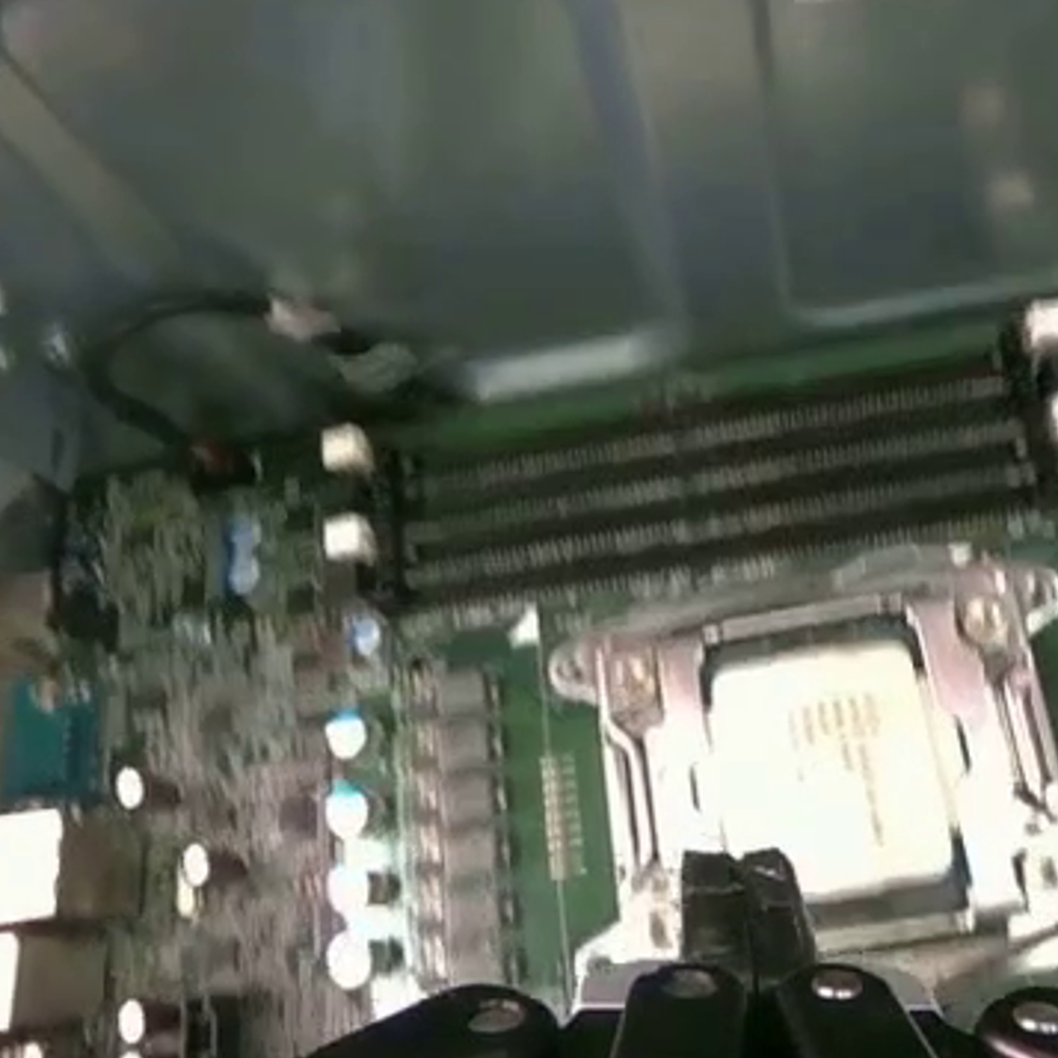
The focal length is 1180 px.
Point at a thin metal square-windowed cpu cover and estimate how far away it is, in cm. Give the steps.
Location: (846, 718)
Edge pixels: (828, 578), (867, 949)
Size in pixels = sqrt((867 - 828)**2 + (949 - 578)**2) = 373 px
Real size ~ 6.8 cm
Distance from the camera = focal length * real size / size in pixels = 1180 * 6.8 / 373 = 21.5 cm
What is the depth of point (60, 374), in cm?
22.6
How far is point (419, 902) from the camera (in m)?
0.221
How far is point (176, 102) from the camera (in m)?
0.173
